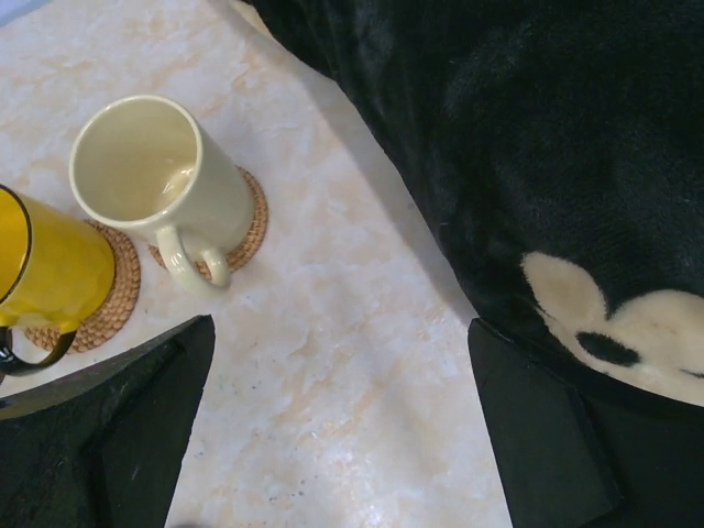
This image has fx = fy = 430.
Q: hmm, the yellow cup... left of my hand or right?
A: left
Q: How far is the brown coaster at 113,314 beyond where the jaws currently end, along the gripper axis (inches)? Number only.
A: 4.0
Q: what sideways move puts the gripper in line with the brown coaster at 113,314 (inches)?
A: left 7.0
